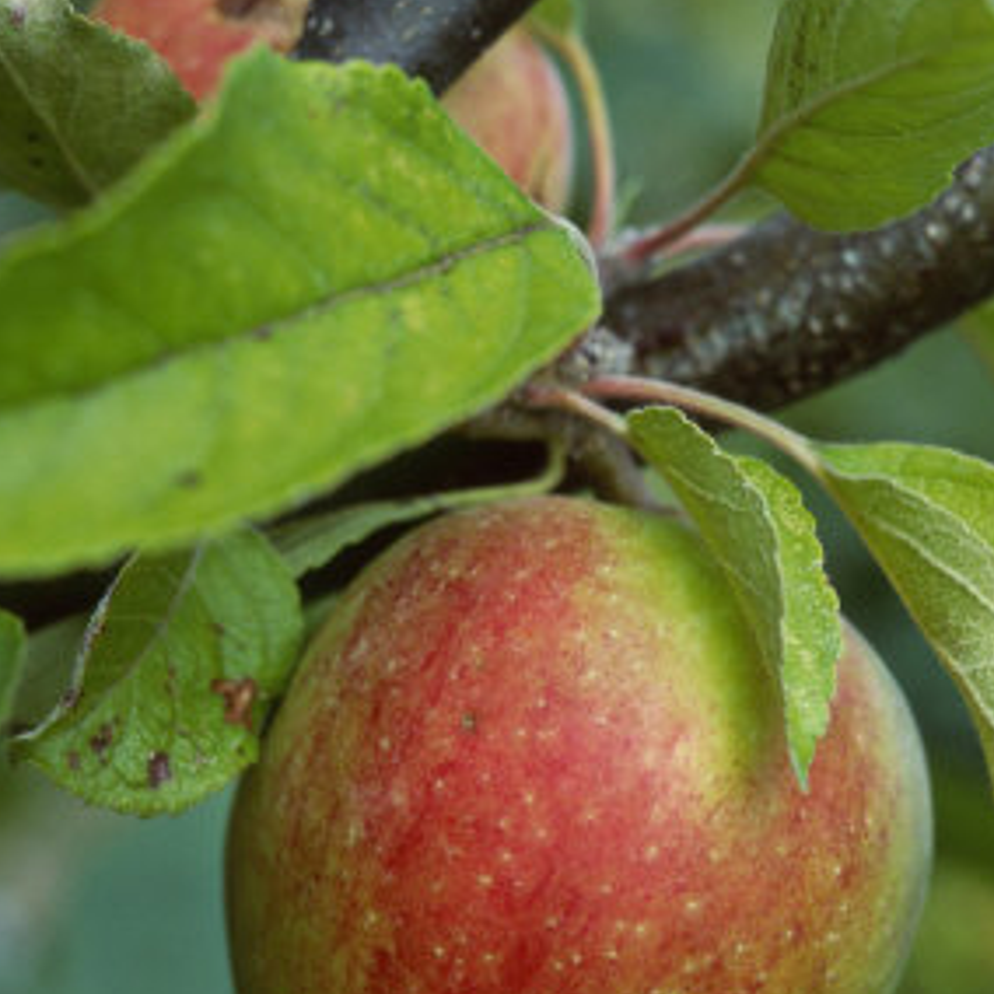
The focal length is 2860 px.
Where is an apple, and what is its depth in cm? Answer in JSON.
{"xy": [565, 869], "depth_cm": 28.9}
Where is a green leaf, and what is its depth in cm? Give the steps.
Pixel: (757, 565)
Opposite edges: (677, 411), (824, 729)
Size in the image = sqrt((824 - 677)^2 + (729 - 411)^2) = 350 px
True size: about 3.4 cm
Distance = focal length * true size / size in the image = 2860 * 3.4 / 350 = 27.8 cm
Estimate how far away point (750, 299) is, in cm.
33.7
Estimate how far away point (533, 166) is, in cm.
35.2
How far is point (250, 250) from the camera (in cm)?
24.0
